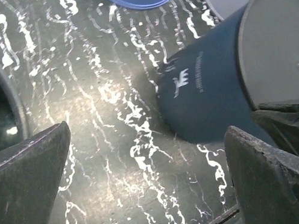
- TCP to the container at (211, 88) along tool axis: 6.7 inches
